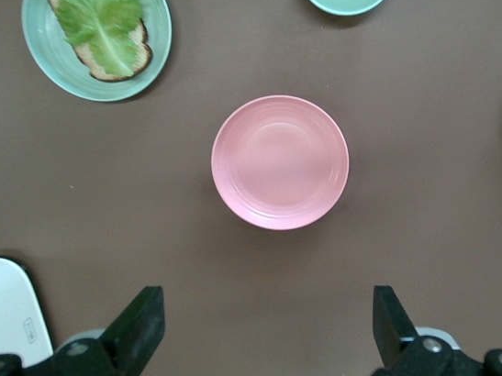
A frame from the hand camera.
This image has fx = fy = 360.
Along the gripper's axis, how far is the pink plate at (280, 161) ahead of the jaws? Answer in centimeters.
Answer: Still 37.4 cm.
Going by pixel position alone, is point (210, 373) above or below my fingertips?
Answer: Point (210, 373) appears below the fingertips in the photo.
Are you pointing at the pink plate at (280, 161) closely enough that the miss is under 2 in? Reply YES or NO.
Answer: YES
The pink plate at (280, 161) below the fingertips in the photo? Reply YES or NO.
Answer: NO.
